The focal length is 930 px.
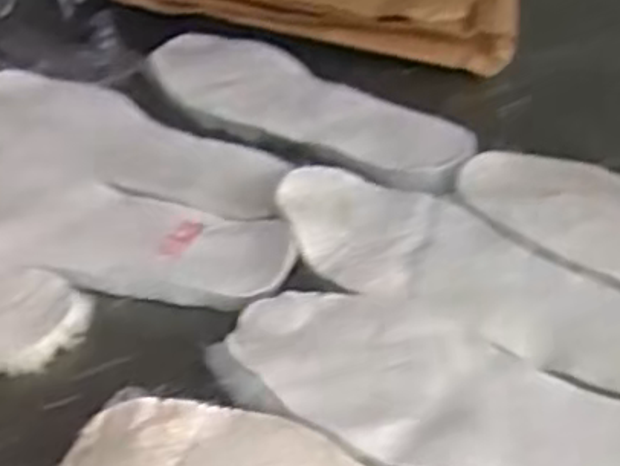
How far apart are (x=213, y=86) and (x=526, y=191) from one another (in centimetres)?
24.3

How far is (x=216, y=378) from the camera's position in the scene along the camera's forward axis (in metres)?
0.407

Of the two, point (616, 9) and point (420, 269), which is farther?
point (616, 9)

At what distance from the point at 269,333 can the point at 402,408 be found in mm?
80

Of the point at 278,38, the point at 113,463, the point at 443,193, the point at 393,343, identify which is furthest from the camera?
the point at 278,38

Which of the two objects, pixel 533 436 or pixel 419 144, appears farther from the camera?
pixel 419 144

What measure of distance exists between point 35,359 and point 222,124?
0.768 ft

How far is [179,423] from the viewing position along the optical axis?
1.247 ft

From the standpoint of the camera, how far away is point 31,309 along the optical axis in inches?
18.09

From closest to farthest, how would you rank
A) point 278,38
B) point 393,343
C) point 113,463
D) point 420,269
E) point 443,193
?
point 113,463, point 393,343, point 420,269, point 443,193, point 278,38

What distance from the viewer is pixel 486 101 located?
2.090 ft

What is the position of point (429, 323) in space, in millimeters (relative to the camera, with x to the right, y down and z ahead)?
(56, 42, 430)

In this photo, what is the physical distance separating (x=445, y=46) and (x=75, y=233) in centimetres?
30.7

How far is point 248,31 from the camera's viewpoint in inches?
27.21

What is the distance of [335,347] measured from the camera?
420mm

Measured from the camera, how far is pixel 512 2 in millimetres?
708

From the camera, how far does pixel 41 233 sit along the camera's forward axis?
1.665 feet

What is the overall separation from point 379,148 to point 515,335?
0.185 metres

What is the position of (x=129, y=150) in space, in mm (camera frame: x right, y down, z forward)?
(-112, -51, 575)

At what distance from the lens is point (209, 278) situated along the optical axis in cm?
47.7

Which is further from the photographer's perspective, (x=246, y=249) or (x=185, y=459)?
(x=246, y=249)

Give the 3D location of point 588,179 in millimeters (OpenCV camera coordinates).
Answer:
(156, -30, 522)

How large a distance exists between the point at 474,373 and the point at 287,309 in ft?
0.319
